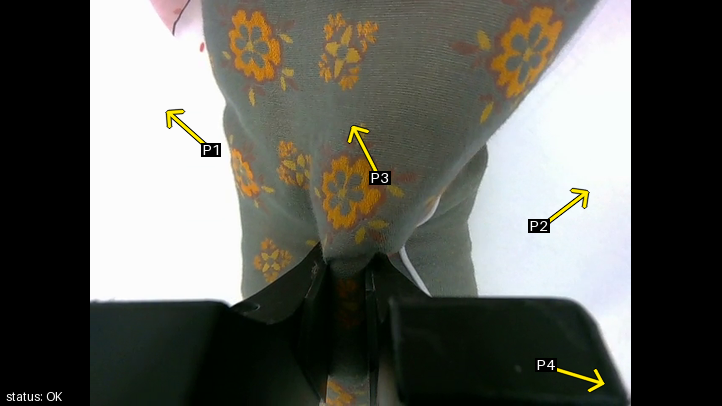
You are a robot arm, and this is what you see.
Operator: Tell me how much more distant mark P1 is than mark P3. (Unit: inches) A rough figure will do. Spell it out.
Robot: Four inches.
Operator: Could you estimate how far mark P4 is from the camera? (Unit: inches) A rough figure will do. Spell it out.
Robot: One inch.
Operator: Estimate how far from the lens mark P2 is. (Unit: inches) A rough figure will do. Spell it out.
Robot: Seven inches.
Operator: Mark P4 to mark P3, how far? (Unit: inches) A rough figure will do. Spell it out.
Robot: Four inches.
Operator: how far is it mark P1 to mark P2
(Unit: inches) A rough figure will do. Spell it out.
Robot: Ten inches.
